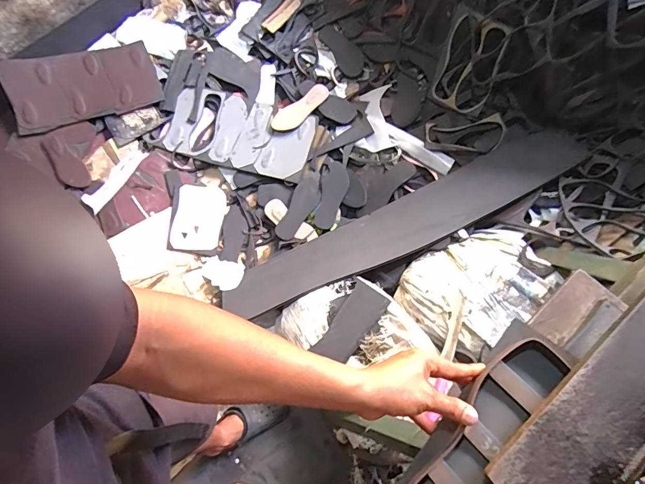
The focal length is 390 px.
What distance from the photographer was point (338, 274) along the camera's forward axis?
3.793 feet

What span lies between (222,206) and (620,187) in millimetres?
1216

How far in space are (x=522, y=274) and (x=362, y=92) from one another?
0.829 metres

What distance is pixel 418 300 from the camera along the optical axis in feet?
3.385

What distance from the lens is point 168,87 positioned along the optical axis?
1428 mm

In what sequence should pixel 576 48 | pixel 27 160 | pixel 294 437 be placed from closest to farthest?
pixel 576 48, pixel 294 437, pixel 27 160

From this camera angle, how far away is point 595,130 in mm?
1089

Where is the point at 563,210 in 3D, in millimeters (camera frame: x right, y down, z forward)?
(644, -84, 1049)

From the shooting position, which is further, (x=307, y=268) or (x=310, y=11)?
(x=310, y=11)

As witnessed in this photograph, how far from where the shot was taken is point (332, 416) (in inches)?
46.76

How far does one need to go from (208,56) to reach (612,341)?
1508 millimetres

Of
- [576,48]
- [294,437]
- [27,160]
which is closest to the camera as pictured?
[576,48]

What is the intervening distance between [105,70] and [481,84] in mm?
1319

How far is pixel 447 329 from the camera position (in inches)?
37.61

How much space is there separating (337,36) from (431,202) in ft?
2.446

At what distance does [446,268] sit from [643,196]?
549mm

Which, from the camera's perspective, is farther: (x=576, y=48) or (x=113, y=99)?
(x=113, y=99)

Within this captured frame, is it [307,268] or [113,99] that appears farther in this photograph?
[113,99]

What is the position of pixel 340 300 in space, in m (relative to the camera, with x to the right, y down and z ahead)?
(0.053, 0.167, 1.128)

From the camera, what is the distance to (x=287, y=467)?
1.160 m

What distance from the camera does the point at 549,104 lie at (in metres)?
1.141

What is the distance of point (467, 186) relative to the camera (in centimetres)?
118.2

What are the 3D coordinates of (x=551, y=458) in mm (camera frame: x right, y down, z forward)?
(232, 220, 397)
